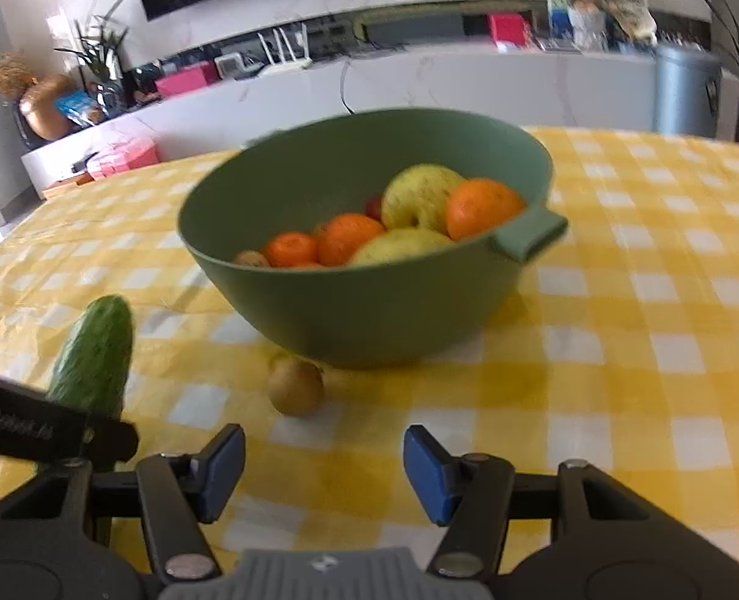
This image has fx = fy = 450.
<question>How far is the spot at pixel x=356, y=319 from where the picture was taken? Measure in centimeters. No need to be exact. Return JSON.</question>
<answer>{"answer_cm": 17}</answer>
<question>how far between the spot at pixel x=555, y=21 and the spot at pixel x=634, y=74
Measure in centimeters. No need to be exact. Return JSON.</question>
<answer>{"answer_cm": 37}</answer>
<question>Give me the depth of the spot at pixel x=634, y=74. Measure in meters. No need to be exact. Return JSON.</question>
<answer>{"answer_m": 1.24}</answer>
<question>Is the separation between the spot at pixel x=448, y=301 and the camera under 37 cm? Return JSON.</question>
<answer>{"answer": true}</answer>
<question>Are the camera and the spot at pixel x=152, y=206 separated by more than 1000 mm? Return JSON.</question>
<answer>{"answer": false}</answer>
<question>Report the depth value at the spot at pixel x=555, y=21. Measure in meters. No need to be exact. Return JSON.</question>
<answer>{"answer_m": 1.39}</answer>
